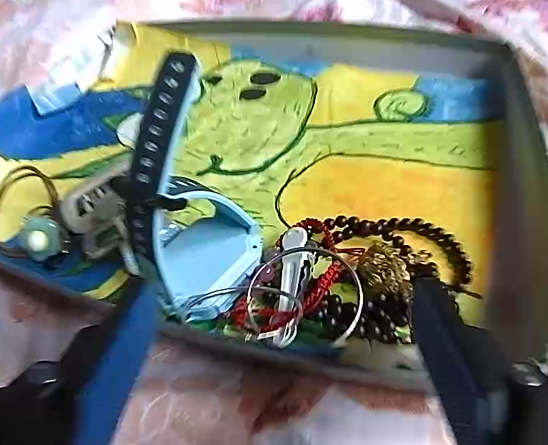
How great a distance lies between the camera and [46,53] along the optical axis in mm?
342

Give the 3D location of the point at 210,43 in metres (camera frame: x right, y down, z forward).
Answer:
(-0.054, -0.150, 0.346)

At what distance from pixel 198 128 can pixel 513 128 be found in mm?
203

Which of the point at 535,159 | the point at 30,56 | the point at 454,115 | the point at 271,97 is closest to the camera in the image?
the point at 535,159

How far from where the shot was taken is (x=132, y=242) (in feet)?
0.535

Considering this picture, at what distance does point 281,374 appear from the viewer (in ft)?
0.536

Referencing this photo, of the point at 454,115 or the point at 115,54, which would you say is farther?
the point at 115,54

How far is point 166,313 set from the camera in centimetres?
17.6

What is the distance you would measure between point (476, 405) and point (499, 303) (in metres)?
0.117

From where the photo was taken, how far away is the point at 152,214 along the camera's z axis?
149mm

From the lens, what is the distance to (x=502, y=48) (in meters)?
0.263

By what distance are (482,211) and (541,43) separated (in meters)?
0.286

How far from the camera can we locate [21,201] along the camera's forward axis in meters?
0.261

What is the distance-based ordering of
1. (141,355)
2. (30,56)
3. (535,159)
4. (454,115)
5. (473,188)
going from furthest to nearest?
(30,56) > (454,115) > (473,188) > (535,159) > (141,355)

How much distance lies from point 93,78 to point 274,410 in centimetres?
31.8

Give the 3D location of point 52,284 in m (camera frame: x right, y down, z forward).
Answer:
(-0.097, 0.029, 0.174)

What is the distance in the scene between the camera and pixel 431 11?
41.5 cm

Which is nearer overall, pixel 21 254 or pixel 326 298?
pixel 326 298

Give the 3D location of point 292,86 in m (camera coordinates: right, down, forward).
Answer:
(0.013, -0.098, 0.306)

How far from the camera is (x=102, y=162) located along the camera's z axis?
10.93 inches

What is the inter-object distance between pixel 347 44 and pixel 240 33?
0.297ft

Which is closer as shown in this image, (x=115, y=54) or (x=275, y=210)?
(x=275, y=210)

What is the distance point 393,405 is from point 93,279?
0.152 meters
